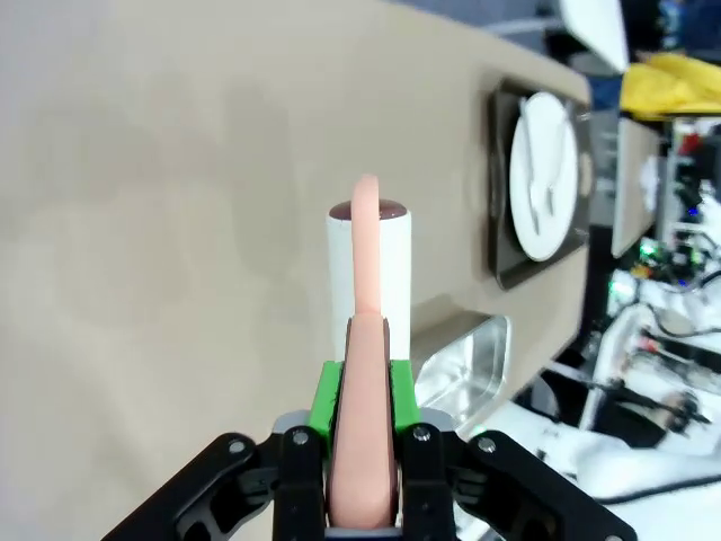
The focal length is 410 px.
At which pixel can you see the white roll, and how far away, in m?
(394,282), 0.204 m

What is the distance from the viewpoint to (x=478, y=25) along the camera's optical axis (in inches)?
68.82

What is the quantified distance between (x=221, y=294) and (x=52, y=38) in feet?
0.72

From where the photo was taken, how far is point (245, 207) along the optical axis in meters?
0.29

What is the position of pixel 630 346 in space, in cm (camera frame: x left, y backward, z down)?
(-168.0, -213.2, 43.3)

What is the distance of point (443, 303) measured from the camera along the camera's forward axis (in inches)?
18.78

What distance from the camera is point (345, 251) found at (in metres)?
0.20

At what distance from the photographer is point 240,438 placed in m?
0.11

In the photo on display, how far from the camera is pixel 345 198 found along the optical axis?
0.35 meters

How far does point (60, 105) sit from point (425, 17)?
359 millimetres

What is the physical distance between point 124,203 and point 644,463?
944 millimetres

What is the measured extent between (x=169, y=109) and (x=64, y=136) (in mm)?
73

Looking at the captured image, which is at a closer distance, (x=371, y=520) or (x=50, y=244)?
(x=371, y=520)

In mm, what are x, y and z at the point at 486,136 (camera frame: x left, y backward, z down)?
(-160, -481, -177)

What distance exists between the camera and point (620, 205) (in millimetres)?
1449

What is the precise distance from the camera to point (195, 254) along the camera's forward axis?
269mm

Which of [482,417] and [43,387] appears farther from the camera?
[482,417]

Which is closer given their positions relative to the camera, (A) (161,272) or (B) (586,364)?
(A) (161,272)
